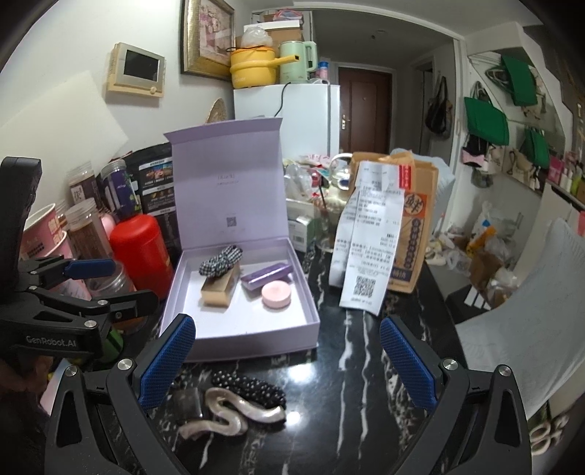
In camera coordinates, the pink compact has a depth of 0.37 metres.
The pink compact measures 0.05 metres across.
